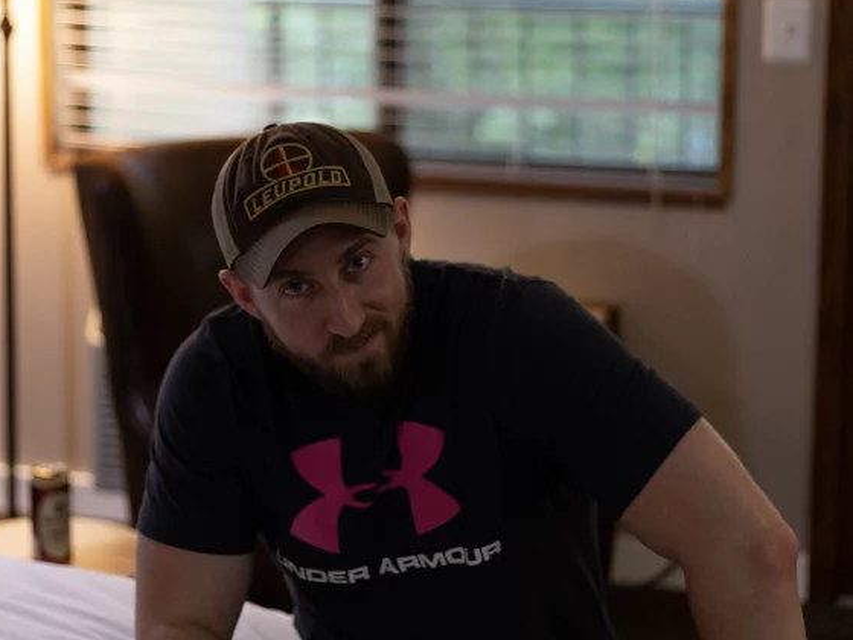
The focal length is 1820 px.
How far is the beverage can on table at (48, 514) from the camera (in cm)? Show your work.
Endpoints: (49, 464), (52, 563)
Physical size ≈ 17.8 cm
Apparent size = √((52 - 49)² + (563 - 464)²) = 99 px
Depth = focal length × physical size / apparent size = 1820 × 17.8 / 99 = 327.2 cm
